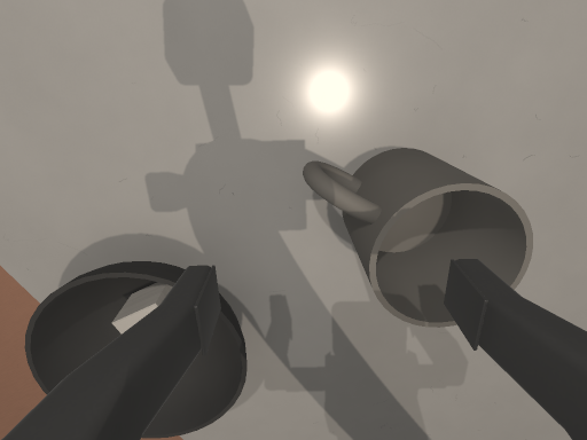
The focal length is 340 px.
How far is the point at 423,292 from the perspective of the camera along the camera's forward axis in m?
0.192

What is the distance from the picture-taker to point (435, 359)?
280 millimetres

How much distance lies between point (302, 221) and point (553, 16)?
0.181 metres

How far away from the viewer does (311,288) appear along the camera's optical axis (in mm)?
250

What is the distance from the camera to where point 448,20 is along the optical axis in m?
0.187

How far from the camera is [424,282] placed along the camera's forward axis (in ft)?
0.657

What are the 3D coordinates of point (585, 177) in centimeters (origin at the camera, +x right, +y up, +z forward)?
(19.0, 2.8, 22.4)

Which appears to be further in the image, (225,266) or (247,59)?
(225,266)

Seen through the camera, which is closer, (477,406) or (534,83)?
(534,83)

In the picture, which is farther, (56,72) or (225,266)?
(225,266)

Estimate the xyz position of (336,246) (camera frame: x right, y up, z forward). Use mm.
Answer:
(30, -19, 238)

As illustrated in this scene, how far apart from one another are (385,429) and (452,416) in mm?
60

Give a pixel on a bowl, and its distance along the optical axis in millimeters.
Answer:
[91,328], 237 millimeters

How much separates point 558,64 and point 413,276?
0.484ft

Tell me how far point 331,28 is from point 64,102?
157mm

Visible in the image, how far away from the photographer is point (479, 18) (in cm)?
18.7

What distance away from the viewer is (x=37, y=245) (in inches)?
9.07

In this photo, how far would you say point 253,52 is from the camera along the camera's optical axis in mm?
190

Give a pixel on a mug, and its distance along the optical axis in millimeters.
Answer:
(423, 227), 229 millimeters
